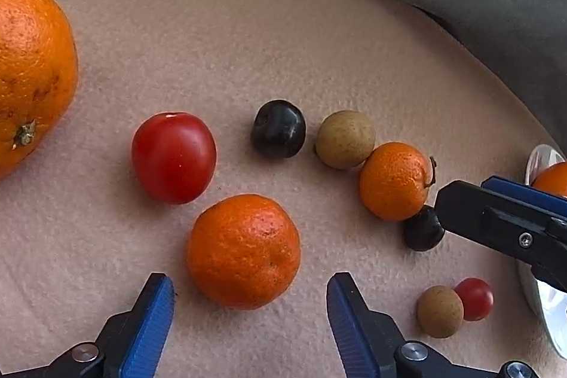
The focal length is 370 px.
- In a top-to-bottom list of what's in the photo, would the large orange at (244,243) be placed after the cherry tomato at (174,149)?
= yes
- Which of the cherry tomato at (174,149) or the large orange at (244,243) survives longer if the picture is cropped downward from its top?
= the large orange
